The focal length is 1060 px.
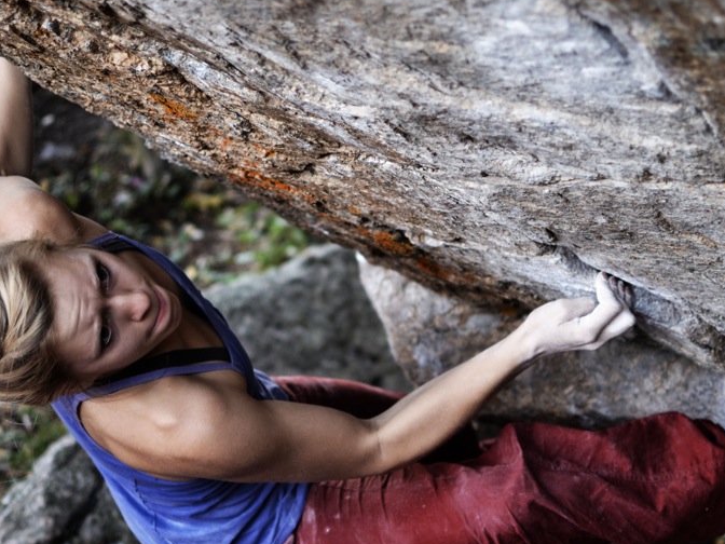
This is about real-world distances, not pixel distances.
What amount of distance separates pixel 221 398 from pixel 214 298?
3451 millimetres

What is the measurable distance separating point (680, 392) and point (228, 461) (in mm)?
1872

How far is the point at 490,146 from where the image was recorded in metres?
2.63

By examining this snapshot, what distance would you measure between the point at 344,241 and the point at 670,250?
1.71 m

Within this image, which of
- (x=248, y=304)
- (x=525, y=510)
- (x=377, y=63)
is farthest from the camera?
(x=248, y=304)

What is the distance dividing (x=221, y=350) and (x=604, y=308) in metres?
1.21

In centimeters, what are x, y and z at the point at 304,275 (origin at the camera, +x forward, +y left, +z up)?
(673, 37, -2)

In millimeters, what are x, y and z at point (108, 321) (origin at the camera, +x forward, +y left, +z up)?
(3051, 736, -142)

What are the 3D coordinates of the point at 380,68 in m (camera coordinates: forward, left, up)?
(2.41, -0.04, 0.46)

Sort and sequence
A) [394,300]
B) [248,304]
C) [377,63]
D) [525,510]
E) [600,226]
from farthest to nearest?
[248,304], [394,300], [525,510], [600,226], [377,63]

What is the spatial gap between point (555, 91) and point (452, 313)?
7.73ft

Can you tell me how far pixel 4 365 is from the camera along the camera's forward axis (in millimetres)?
2912

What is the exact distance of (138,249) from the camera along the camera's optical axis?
3.56 meters

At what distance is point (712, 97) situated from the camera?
6.80 feet

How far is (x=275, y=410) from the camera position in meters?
3.20

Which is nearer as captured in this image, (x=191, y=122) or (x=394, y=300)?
(x=191, y=122)

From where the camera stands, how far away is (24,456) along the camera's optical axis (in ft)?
20.7

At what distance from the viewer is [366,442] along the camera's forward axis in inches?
129

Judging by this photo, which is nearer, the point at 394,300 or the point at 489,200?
the point at 489,200

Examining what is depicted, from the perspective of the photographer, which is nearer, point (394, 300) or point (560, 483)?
point (560, 483)

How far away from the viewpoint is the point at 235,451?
3.10 m

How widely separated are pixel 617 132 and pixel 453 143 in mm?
470

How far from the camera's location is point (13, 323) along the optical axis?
2.91m
